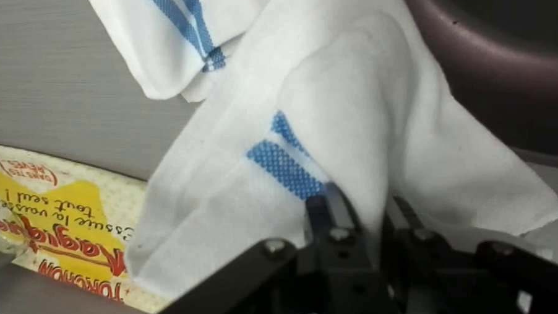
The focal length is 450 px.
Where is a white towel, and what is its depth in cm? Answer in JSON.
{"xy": [331, 108], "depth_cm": 15.2}
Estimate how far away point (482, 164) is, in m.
0.17
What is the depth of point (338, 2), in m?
0.16
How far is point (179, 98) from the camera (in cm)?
41.4
